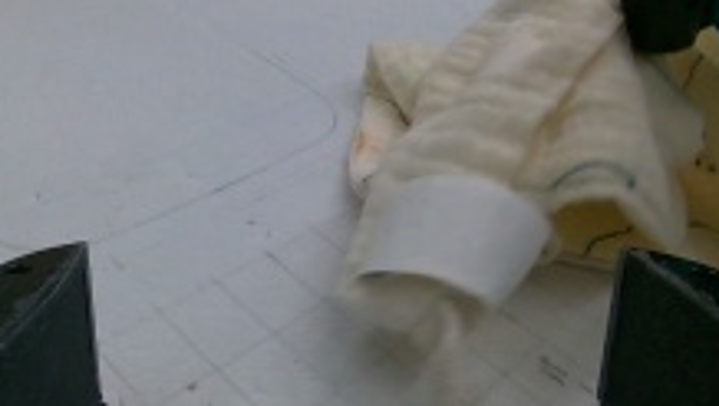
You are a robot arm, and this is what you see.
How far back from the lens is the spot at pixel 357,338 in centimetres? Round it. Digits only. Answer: 19
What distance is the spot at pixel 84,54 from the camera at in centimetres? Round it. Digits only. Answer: 28
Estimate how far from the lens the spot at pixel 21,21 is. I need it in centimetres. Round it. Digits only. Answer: 30
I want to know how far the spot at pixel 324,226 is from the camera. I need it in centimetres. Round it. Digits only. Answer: 23
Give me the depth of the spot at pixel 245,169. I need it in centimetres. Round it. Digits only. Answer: 24
